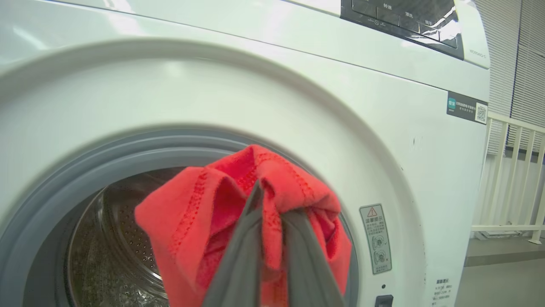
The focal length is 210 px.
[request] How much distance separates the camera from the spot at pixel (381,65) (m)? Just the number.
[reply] 0.174
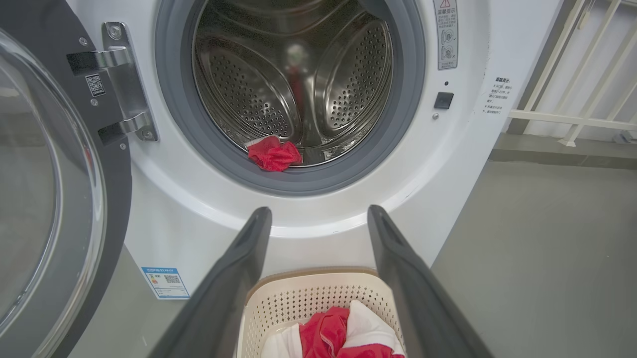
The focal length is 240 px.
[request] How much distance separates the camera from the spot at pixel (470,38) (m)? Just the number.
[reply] 0.269
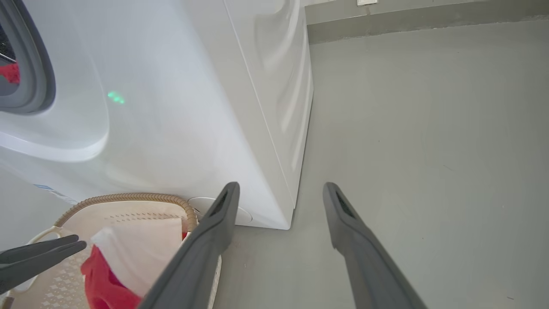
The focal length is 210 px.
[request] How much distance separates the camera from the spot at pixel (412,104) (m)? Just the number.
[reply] 0.455
